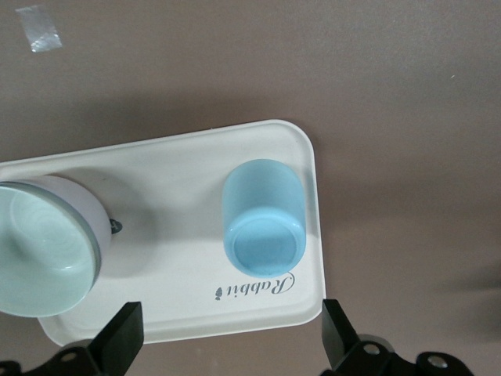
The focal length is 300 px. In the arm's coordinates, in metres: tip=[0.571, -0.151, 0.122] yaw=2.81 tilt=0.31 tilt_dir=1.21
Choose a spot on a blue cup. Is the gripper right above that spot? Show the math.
Blue cup: pixel (261, 225)
Going straight down, the gripper lands at: (237, 260)
Gap right in the image ≈ 0.016 m
Gap up in the image ≈ 0.025 m
Image right, in the arm's axes = (cos(yaw), sin(yaw)) = (cos(2.81), sin(2.81)) = (-0.946, 0.326)
Image up, in the arm's axes = (-sin(yaw), cos(yaw)) = (-0.326, -0.946)
Move = gap right * image right + gap up * image up = 0.016 * (-0.946, 0.326) + 0.025 * (-0.326, -0.946) = (-0.023, -0.018) m
Goal = tip + move = (0.571, -0.151) + (-0.023, -0.018) = (0.548, -0.169) m
Length of the move = sqrt((-0.023)^2 + (-0.018)^2) = 0.029 m
Lined up (within 0.02 m)? 0.029 >= 0.02, so no
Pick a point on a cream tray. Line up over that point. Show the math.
Cream tray: pixel (179, 160)
Going straight down, the gripper lands at: (237, 260)
Gap right in the image ≈ -0.055 m
Gap up in the image ≈ 0.042 m
Image right, in the arm's axes = (cos(yaw), sin(yaw)) = (cos(2.81), sin(2.81)) = (-0.946, 0.326)
Image up, in the arm's axes = (-sin(yaw), cos(yaw)) = (-0.326, -0.946)
Move = gap right * image right + gap up * image up = -0.055 * (-0.946, 0.326) + 0.042 * (-0.326, -0.946) = (0.038, -0.058) m
Goal = tip + move = (0.571, -0.151) + (0.038, -0.058) = (0.609, -0.209) m
Length of the move = sqrt(0.038^2 + (-0.058)^2) = 0.069 m
Lined up already (within 0.02 m)? 0.069 >= 0.02, so no
